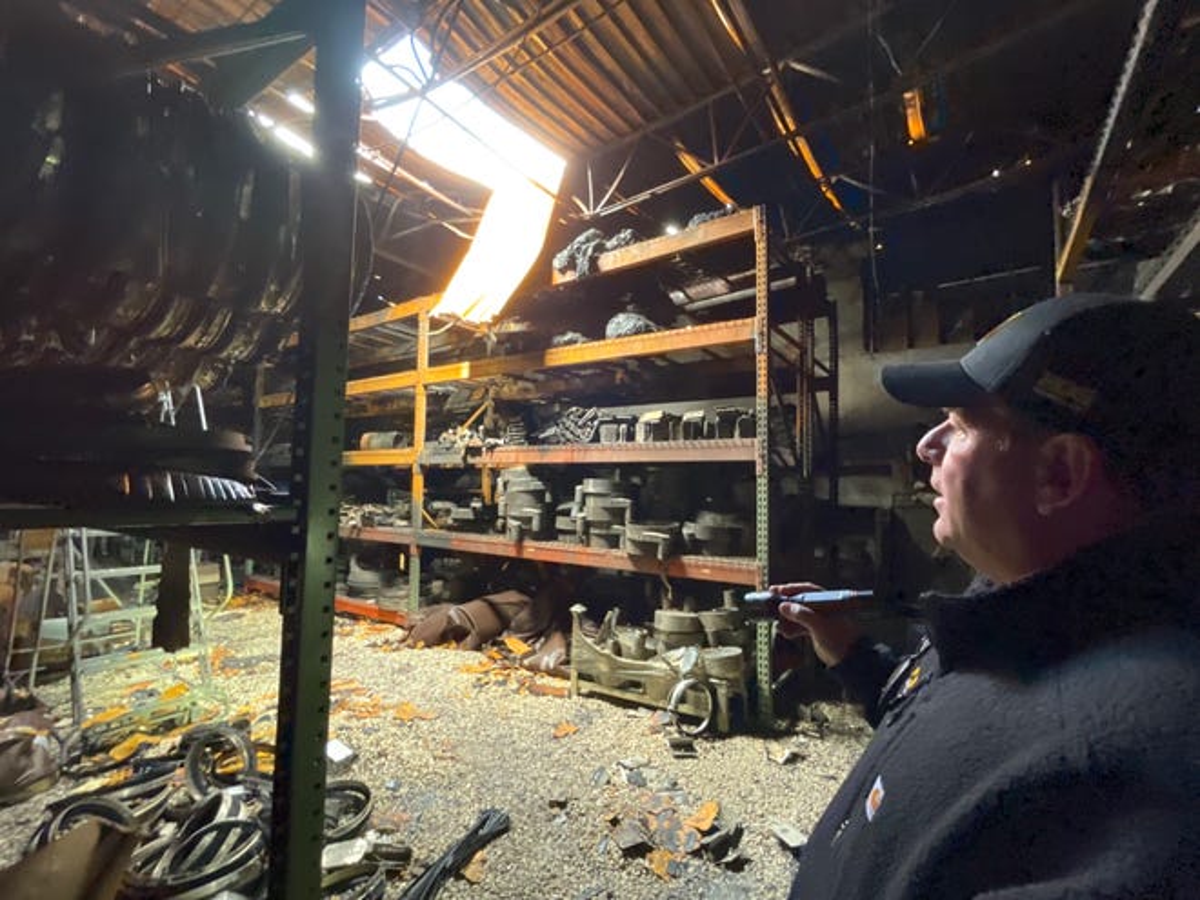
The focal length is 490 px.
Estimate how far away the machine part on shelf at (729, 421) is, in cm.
356.8
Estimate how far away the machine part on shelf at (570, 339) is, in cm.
416.8
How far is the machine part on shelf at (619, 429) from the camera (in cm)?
392.0
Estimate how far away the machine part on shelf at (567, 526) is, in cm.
416.0
